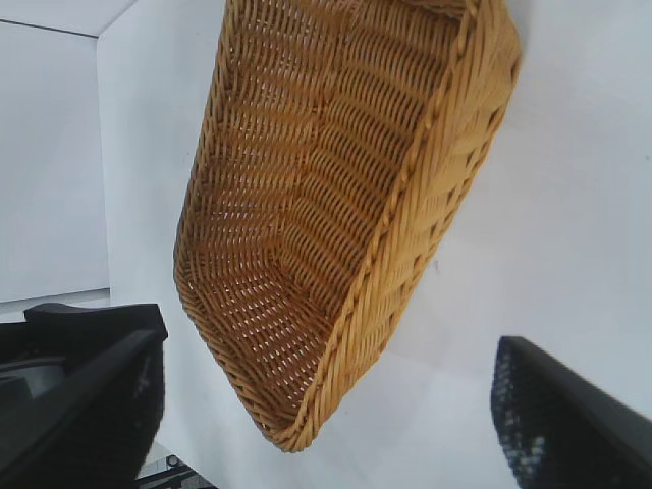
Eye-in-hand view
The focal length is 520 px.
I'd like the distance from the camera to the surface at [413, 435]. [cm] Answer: 33.5 cm, roughly.
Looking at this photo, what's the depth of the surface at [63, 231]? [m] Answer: Roughly 0.813 m from the viewpoint.
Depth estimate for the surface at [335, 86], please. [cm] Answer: It's 36.5 cm away.
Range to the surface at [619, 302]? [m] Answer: Estimated at 0.234 m.
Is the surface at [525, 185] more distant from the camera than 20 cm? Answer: yes
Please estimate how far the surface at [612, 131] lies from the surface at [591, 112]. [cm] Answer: Estimated: 1.3 cm.
